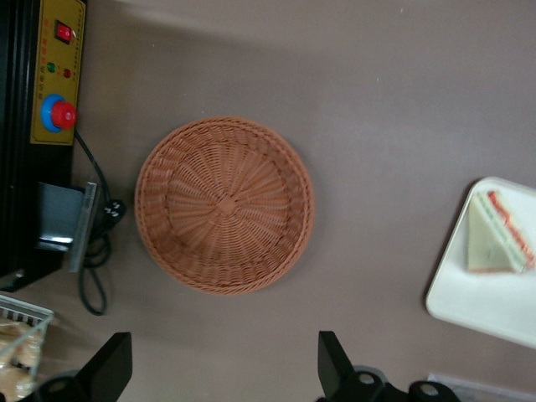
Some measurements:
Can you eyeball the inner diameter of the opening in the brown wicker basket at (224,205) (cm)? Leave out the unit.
26.8
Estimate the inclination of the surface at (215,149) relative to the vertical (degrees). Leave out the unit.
79
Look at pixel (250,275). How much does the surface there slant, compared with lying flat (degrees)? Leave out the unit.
46
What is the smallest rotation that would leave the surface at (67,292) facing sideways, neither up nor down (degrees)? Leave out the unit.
90
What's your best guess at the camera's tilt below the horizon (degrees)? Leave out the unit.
82
